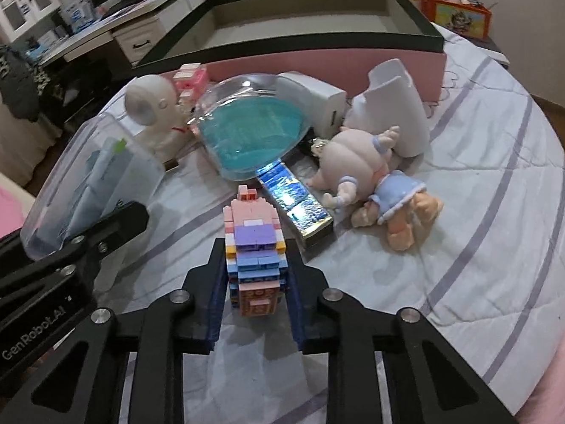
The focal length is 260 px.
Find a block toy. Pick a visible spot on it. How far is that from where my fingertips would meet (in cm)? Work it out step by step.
Where the fingertips would meet: at (255, 254), depth: about 12.9 cm
Block toy: at (254, 238), depth: about 10.0 cm
Forward = object depth - fingertip depth = 10.0 - 12.9 = -2.9 cm
Right of the fingertips: about -0.1 cm
Down from the fingertips: about -1.5 cm
Straight-line distance = sqrt(forward^2 + right^2 + down^2) = sqrt((-2.9)^2 + (-0.1)^2 + (-1.5)^2) = 3.3 cm
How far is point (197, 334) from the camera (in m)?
0.066
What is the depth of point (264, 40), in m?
0.182
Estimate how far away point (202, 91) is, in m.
0.194
